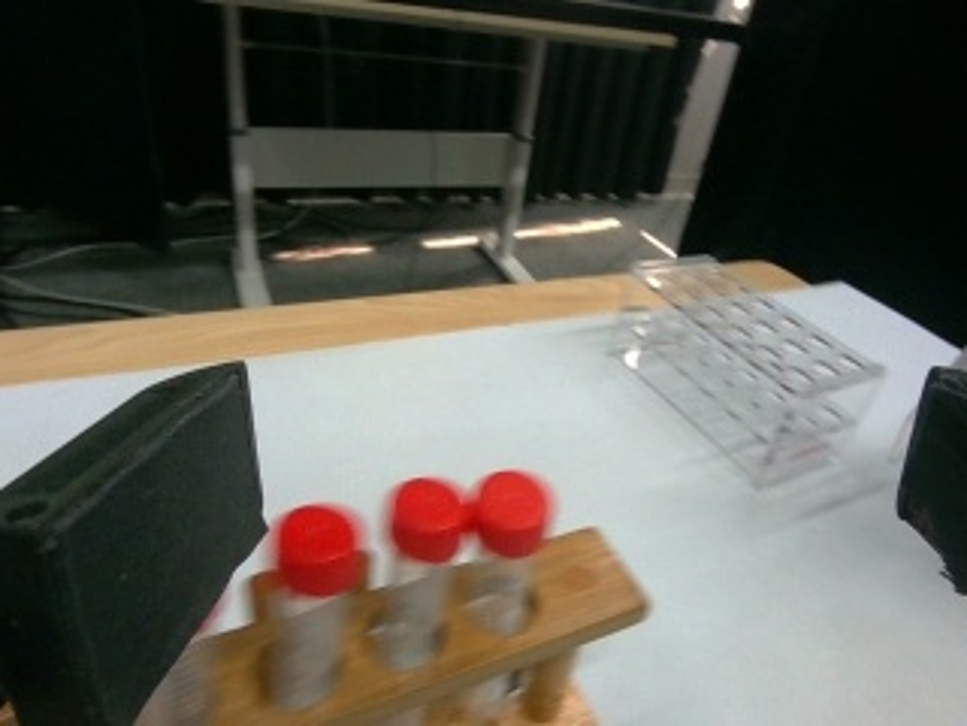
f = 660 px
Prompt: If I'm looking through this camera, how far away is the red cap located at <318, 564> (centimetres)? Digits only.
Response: 14.2

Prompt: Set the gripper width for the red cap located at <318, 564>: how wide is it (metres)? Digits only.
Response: 0.016

